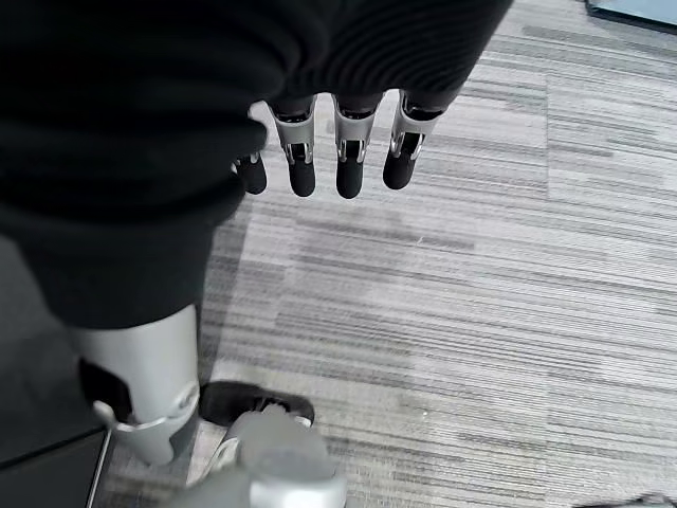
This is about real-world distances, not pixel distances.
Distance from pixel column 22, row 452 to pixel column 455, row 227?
around 62.5 cm
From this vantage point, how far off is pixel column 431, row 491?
around 52.7 cm
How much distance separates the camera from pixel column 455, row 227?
around 61.4 cm
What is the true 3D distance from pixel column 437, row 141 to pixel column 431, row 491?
around 61.6 cm
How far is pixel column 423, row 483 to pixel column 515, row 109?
around 70.8 cm
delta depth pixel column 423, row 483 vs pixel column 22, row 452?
around 31.5 cm
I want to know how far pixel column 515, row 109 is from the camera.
around 66.9 cm
